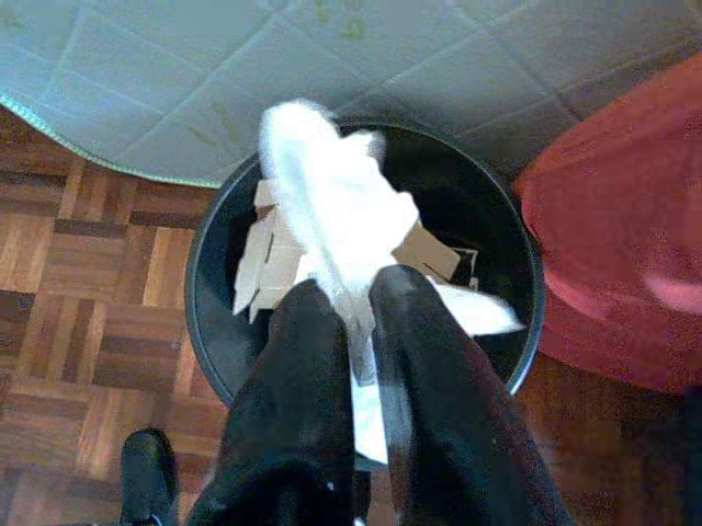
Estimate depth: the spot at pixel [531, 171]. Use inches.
Depth: 14 in.
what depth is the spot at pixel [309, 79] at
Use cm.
It's about 41 cm away.
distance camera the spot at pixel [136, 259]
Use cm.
Around 71 cm.
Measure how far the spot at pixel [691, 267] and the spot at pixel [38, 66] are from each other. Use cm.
They're about 56 cm apart.
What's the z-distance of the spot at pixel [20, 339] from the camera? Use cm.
Close to 70 cm.
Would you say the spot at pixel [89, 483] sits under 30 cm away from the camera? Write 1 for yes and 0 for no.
0
